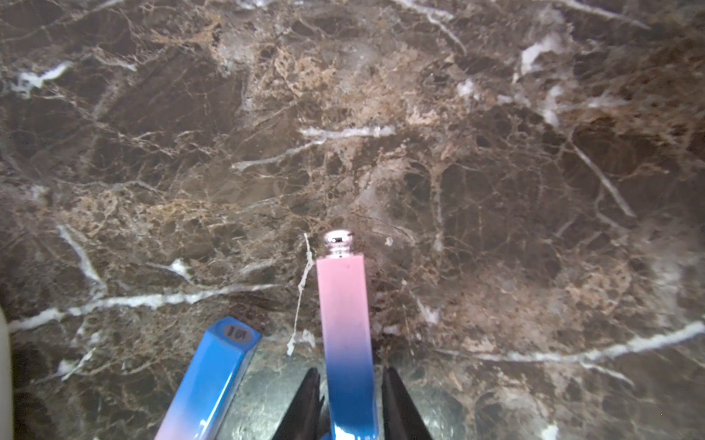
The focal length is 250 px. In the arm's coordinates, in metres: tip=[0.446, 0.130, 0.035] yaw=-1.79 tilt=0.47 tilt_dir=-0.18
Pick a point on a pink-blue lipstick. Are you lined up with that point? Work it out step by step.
Pink-blue lipstick: at (344, 305)
Going straight down, the gripper lands at: (351, 354)
Error right in the picture ~ -0.003 m
Error up in the picture ~ 0.019 m
Picture right, in the arm's axes = (cos(yaw), sin(yaw)) = (cos(-1.79), sin(-1.79)) = (-0.217, -0.976)
Picture up, in the arm's axes = (-sin(yaw), cos(yaw)) = (0.976, -0.217)
Move = error right * picture right + error up * picture up = -0.003 * (-0.217, -0.976) + 0.019 * (0.976, -0.217) = (0.019, -0.001) m
Target = tip + move = (0.446, 0.130) + (0.019, -0.001) = (0.465, 0.129) m
Distance to move = sqrt(0.019**2 + (-0.001)**2) = 0.019 m
Lined up (within 0.02 m)? 0.019 < 0.02, so yes
